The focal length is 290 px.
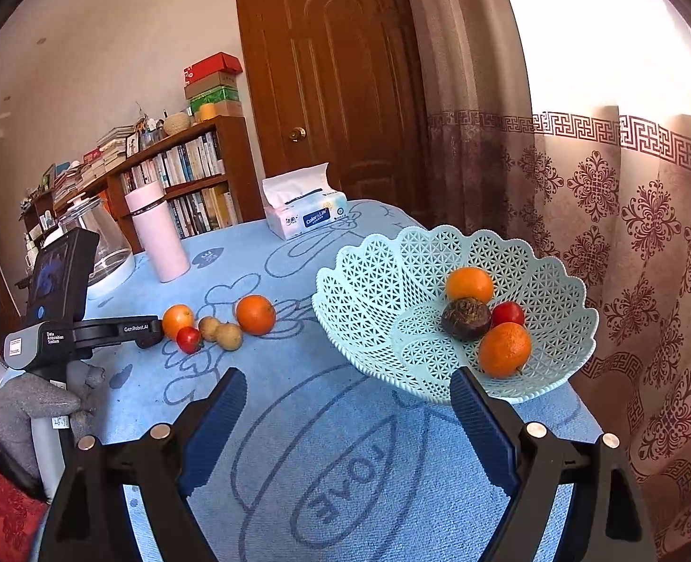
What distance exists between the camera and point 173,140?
1.034 meters

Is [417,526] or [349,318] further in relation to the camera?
[349,318]

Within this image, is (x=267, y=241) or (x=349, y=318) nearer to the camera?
(x=349, y=318)

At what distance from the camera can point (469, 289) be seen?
236 mm

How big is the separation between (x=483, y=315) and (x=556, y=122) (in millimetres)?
489

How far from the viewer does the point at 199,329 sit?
25.9 cm

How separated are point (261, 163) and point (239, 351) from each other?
1269 mm

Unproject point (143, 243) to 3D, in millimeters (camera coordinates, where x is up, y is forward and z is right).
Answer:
(64, 386, -325)

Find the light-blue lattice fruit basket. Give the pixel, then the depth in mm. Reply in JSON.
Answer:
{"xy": [377, 286], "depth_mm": 269}

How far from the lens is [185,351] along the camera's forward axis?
0.810 ft

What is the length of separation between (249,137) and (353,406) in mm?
1394

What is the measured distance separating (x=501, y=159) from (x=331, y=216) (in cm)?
63.6

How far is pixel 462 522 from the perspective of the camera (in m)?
0.097

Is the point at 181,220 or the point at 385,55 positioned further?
the point at 181,220

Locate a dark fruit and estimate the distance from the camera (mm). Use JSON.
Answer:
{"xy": [465, 318], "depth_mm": 207}

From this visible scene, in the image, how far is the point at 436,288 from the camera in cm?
27.8

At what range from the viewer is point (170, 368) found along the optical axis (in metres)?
0.238

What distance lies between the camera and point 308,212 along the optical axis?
468 millimetres

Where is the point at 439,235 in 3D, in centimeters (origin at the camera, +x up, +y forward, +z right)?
(4.8, 28.8, 9.8)

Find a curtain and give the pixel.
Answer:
[633,220]
